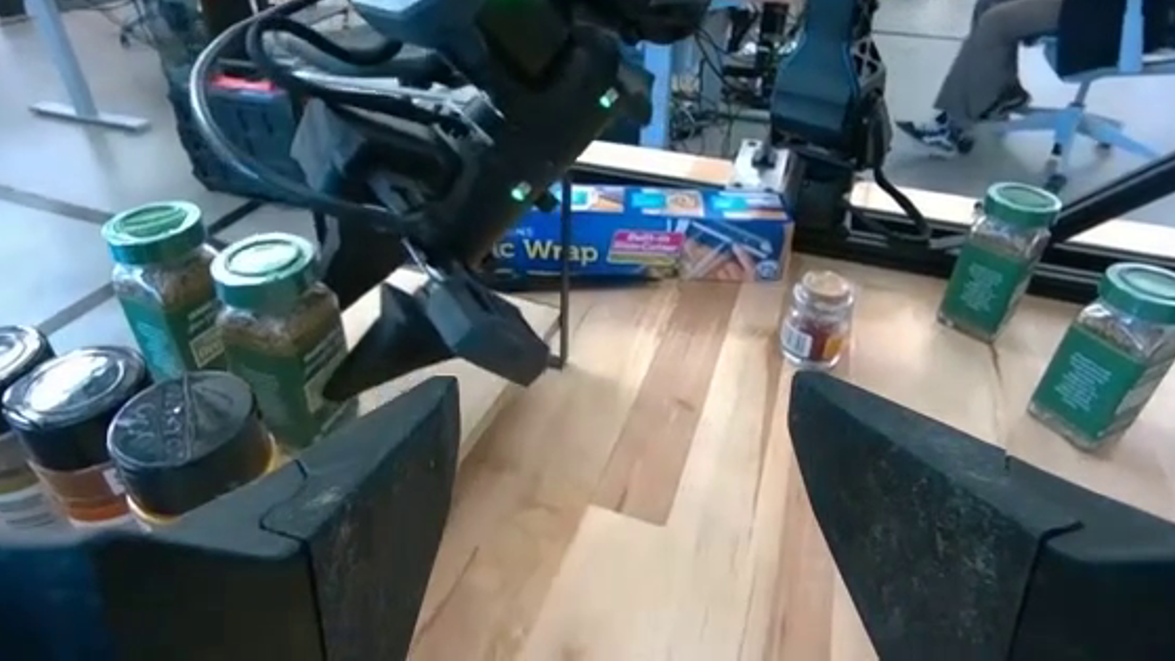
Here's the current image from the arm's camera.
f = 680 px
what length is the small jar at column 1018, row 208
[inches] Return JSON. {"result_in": 4}
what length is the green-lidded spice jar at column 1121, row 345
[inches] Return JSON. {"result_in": 4}
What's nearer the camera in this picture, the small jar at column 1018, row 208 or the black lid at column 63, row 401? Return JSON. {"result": "black lid"}
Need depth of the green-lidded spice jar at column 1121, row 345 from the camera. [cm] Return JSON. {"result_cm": 37}
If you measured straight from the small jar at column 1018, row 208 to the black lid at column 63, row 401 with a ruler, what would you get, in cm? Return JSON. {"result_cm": 52}
